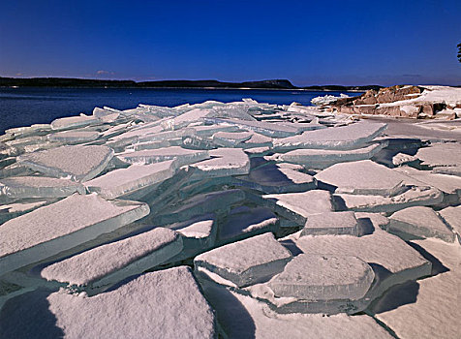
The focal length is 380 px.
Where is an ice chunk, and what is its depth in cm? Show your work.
Position in the image: (116, 260)
Opposite edges: (43, 277), (181, 240)
Apparent size = sqrt((181 - 43)^2 + (277 - 240)^2) = 143 px
Real size ≈ 68.0 cm
Depth = focal length * real size / apparent size = 380 * 68.0 / 143 = 180.7 cm
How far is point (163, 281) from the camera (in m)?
1.69
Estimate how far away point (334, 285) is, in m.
1.54
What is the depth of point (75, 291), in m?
1.64
